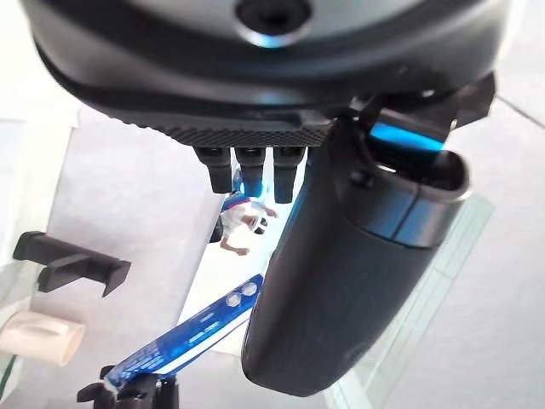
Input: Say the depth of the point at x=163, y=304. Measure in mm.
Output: 537 millimeters
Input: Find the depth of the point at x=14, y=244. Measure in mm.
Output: 434 millimeters
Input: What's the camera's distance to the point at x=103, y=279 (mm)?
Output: 449 millimeters
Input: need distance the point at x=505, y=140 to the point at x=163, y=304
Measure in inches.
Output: 31.5 inches
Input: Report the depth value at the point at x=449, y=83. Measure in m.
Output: 0.050 meters
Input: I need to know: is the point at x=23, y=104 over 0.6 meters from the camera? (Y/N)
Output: N
